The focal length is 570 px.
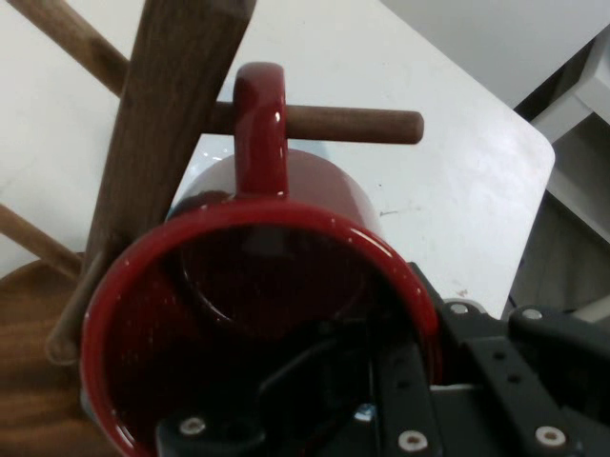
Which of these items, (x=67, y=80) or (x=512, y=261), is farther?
(x=512, y=261)

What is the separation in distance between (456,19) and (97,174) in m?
0.87

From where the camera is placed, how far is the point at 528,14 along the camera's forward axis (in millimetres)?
1063

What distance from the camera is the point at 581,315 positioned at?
1.52m

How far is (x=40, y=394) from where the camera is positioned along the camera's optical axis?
1.082ft

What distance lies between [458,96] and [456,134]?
0.219ft

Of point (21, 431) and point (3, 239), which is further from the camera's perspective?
point (3, 239)

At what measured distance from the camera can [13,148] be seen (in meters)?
0.44

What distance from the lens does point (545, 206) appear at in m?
1.75

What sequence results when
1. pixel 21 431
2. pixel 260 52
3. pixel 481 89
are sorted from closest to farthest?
1. pixel 21 431
2. pixel 260 52
3. pixel 481 89

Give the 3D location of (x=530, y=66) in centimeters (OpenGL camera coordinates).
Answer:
(44.6, 32.2, -115.6)

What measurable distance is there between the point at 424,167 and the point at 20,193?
398 millimetres

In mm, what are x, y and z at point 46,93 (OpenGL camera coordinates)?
(-210, 109, -472)

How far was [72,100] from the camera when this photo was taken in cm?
47.9

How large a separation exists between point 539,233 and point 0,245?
1.56m

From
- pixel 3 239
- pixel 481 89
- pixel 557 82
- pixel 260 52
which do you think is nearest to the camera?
pixel 3 239

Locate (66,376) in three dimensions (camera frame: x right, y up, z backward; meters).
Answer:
(-0.140, -0.087, -0.340)

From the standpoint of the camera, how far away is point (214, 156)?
19.47 inches

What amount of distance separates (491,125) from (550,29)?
1.598ft

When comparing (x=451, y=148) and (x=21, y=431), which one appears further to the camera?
(x=451, y=148)

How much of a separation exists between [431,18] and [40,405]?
1024 millimetres

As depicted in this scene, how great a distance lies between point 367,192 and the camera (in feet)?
1.89

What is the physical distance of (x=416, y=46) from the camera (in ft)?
2.39
